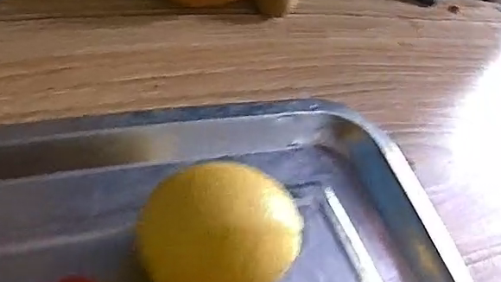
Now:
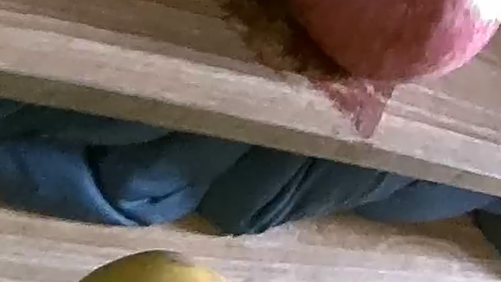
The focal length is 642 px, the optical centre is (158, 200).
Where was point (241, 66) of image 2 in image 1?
out of view
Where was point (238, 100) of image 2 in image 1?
out of view
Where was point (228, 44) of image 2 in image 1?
out of view
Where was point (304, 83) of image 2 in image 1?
out of view
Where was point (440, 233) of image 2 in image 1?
out of view
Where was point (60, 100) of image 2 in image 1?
out of view
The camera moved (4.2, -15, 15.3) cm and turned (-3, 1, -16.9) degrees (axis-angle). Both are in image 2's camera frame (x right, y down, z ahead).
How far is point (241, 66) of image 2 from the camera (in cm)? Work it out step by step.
In image 1: out of view, so can't triangulate
Depth ≈ 16.7 cm
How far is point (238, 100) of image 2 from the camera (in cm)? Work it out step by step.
In image 1: out of view, so can't triangulate
Depth ≈ 16.1 cm
